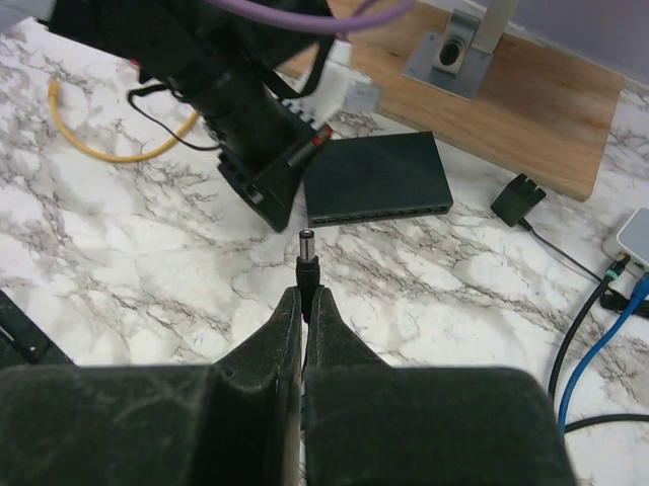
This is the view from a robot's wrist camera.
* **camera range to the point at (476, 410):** 3 centimeters
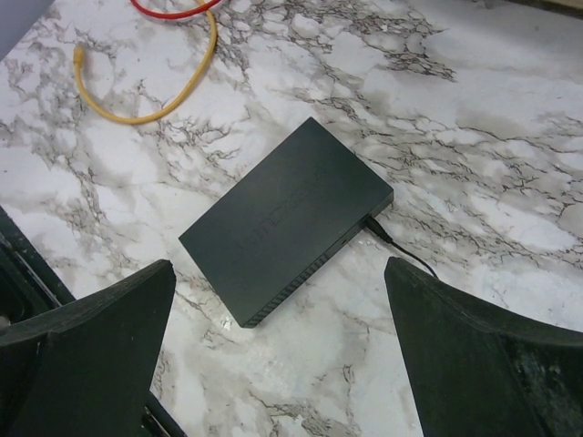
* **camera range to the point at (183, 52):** 41 centimeters
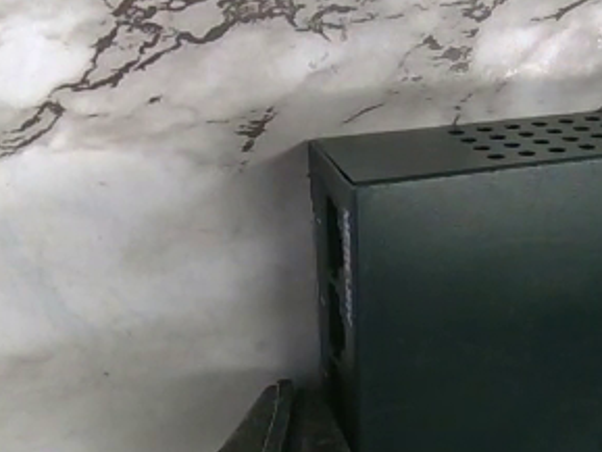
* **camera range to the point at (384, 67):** 13 centimeters
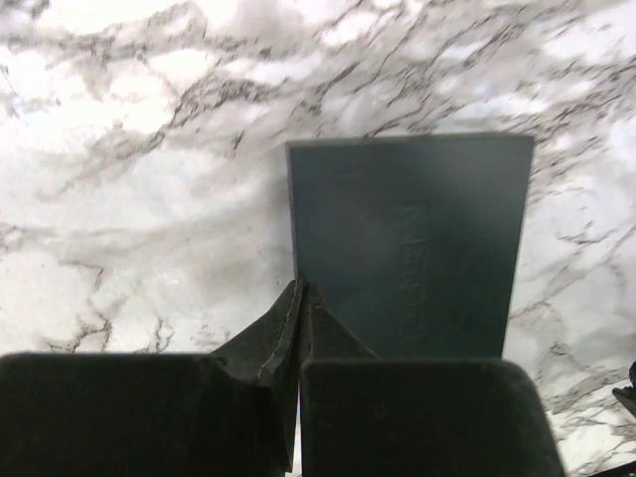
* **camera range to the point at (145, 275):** 18 centimeters
